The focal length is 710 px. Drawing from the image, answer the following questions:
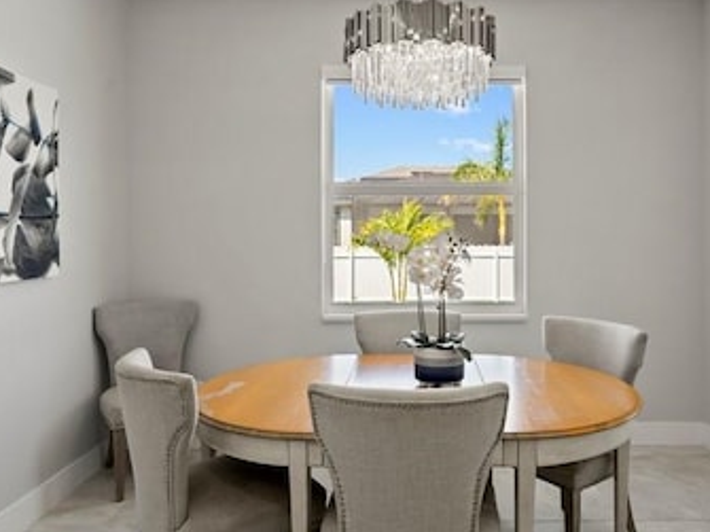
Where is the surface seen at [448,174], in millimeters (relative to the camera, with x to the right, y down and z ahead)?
(572, -556, 4277)

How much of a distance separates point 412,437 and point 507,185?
2.78 m

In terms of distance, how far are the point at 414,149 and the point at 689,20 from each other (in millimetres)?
1797

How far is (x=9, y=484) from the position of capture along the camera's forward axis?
3075mm

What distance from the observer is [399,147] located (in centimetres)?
429

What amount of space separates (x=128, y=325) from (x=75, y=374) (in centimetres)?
38

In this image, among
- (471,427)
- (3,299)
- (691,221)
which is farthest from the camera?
(691,221)

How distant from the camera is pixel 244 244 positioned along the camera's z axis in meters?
4.25

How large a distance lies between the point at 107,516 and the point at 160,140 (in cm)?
207

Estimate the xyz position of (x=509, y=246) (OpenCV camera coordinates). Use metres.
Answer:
(0.94, -0.12, 4.26)

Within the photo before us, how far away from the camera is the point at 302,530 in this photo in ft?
6.76

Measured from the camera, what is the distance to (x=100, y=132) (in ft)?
12.9

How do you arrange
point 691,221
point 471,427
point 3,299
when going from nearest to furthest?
point 471,427 → point 3,299 → point 691,221

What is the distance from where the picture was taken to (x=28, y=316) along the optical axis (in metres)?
3.21

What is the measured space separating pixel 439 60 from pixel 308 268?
6.13 ft

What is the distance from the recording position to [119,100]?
4159mm

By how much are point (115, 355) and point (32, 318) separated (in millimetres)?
643

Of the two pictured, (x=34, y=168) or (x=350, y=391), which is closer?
(x=350, y=391)

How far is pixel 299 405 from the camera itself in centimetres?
226

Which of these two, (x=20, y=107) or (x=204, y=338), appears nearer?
(x=20, y=107)

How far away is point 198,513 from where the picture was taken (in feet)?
6.89

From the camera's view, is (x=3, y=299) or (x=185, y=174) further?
(x=185, y=174)

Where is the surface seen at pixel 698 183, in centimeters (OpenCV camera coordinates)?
(203, -49, 406)
